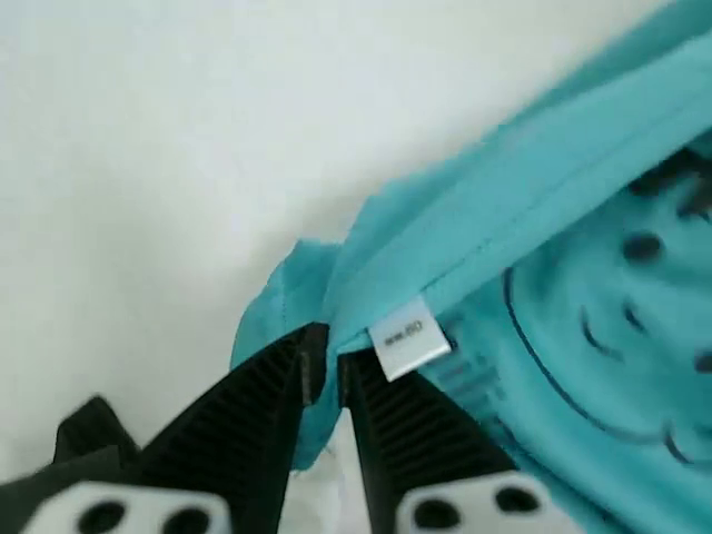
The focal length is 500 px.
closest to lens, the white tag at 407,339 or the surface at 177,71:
the white tag at 407,339
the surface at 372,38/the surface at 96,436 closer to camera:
the surface at 372,38
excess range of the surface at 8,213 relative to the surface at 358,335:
134 mm
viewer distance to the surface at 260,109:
208 mm
